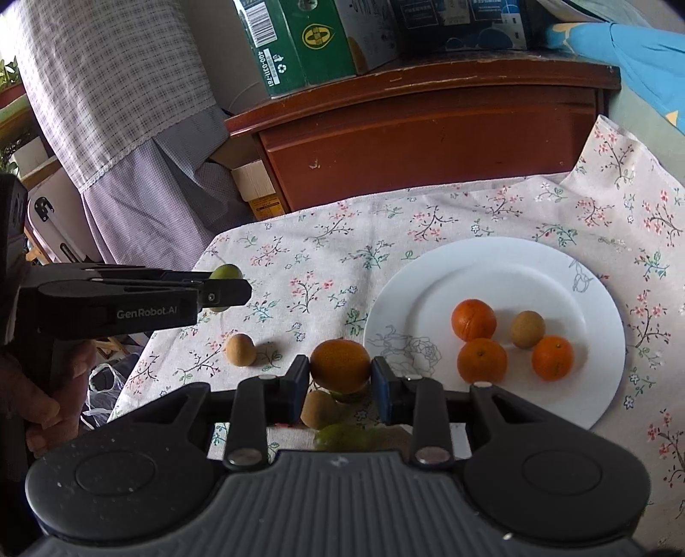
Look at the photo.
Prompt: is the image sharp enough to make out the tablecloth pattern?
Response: Yes, reasonably sharp

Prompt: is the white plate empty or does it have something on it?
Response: It has several small round fruits on it.

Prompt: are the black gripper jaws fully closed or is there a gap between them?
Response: Partly open, gap between the tips

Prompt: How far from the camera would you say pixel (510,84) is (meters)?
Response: 0.259 m

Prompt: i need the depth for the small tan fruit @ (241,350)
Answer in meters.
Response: 0.265 m

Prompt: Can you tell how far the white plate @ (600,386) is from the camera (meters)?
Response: 0.149 m

